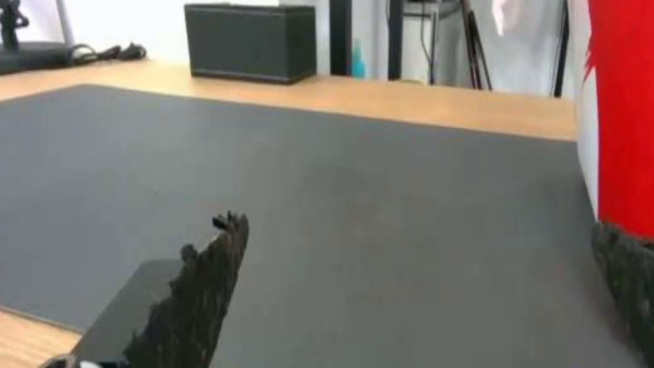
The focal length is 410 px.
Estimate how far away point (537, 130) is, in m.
0.577
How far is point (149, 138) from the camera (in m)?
0.495
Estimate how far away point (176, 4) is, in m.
0.869
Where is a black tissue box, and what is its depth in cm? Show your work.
Position in the image: (241, 42)
Opposite edges: (187, 41), (314, 45)
Size in pixels = √((314 - 187)² + (45 - 41)²) = 127 px
Real size ≈ 23.0 cm
Distance from the camera = focal length · real size / size in pixels = 410 · 23.0 / 127 = 74.3 cm
